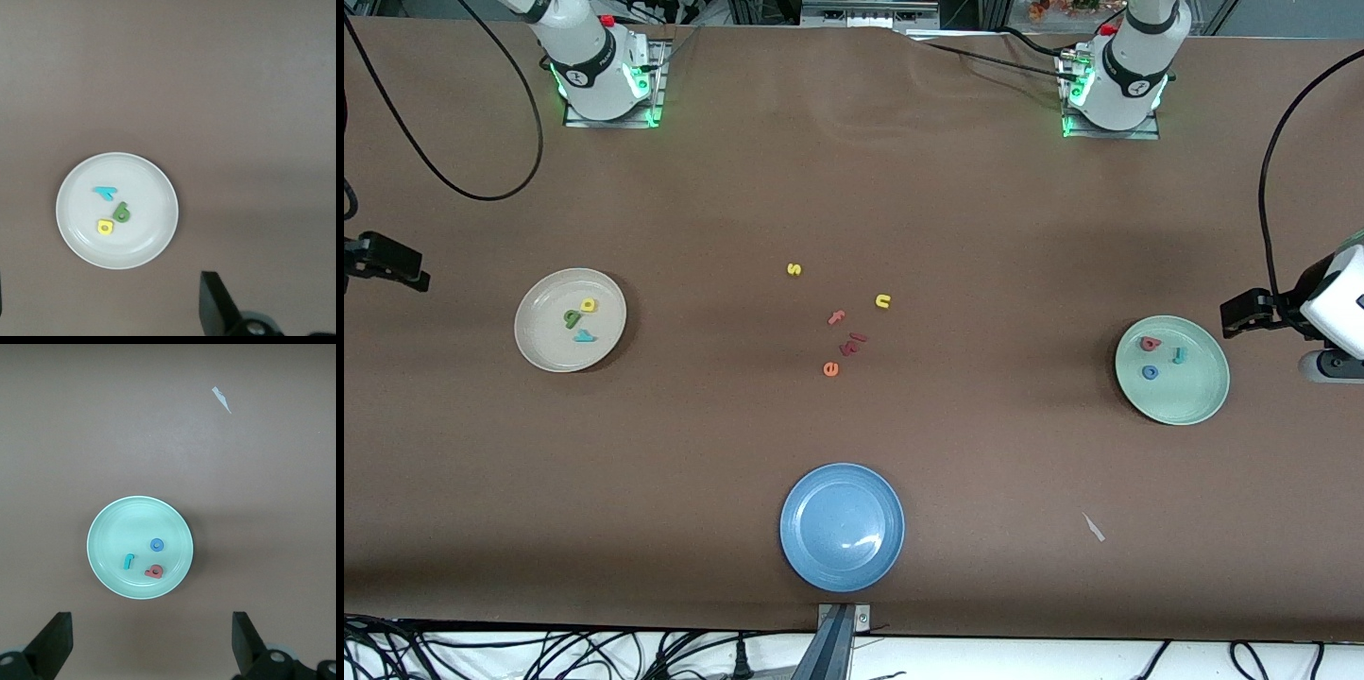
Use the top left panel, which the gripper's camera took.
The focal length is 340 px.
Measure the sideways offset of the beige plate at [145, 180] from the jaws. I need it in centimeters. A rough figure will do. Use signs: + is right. +5
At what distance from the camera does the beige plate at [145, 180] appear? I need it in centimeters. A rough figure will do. 56
